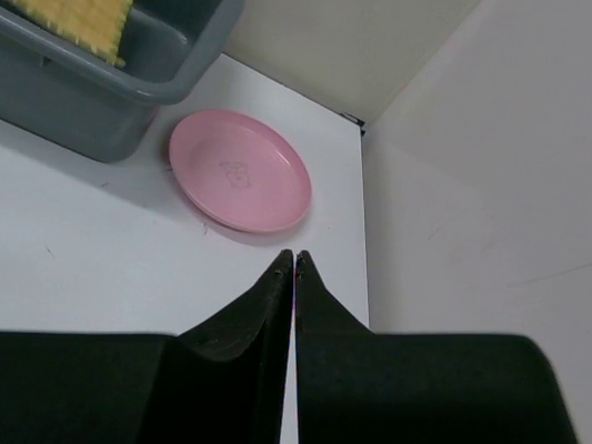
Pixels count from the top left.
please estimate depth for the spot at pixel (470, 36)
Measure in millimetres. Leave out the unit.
637
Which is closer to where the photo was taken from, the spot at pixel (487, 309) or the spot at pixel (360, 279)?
spot at pixel (487, 309)
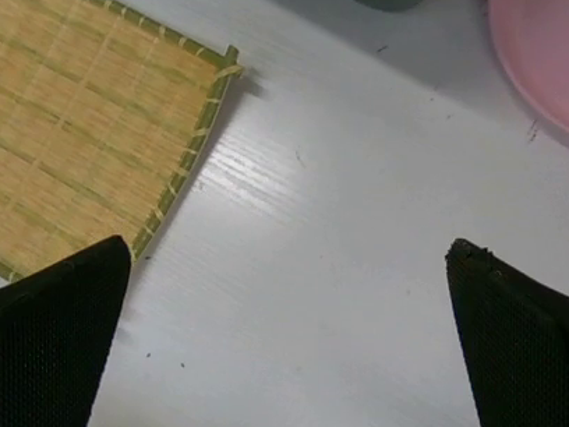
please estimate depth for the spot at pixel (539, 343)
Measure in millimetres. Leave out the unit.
89
